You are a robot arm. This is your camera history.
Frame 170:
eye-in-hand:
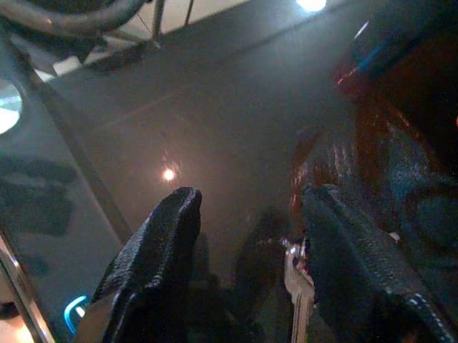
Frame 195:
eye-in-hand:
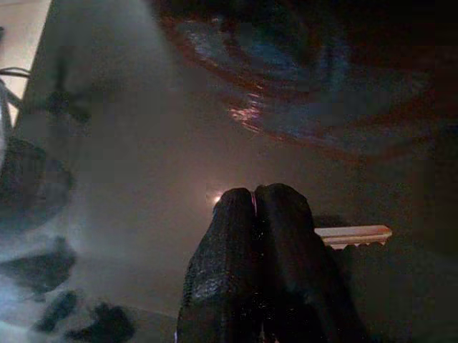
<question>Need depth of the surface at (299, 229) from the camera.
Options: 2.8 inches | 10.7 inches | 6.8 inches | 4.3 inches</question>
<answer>2.8 inches</answer>
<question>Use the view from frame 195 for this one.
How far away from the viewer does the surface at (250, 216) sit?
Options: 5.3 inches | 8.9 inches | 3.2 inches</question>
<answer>3.2 inches</answer>
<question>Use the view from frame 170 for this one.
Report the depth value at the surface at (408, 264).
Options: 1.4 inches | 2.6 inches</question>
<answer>2.6 inches</answer>
